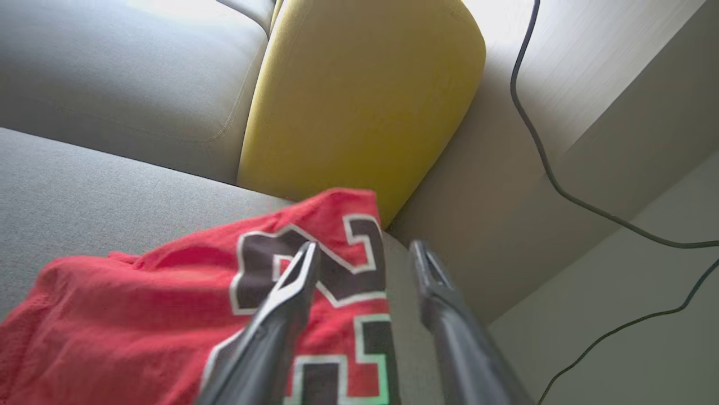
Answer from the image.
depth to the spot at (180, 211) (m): 0.27
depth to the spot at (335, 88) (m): 0.36
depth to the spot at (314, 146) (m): 0.41
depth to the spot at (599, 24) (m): 0.28
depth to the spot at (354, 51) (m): 0.34
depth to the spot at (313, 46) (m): 0.34
